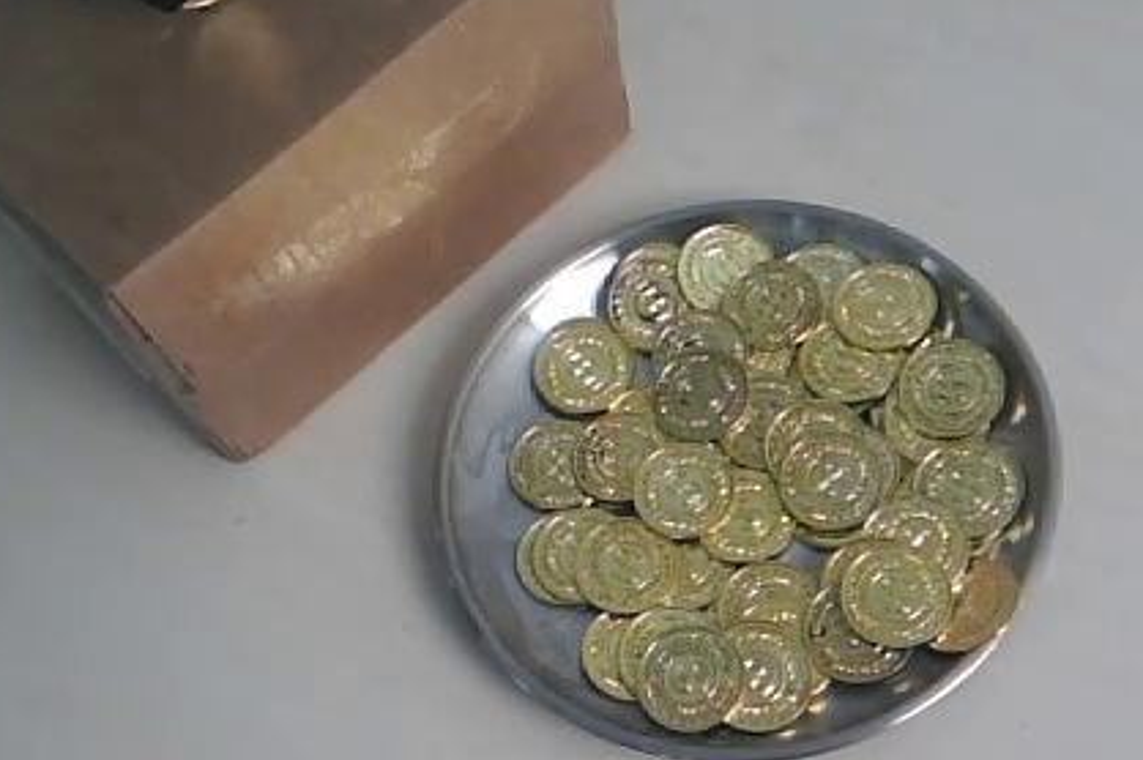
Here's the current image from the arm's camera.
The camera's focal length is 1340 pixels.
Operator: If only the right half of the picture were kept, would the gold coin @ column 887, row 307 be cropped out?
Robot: no
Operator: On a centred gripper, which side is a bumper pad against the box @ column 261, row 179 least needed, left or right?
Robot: right
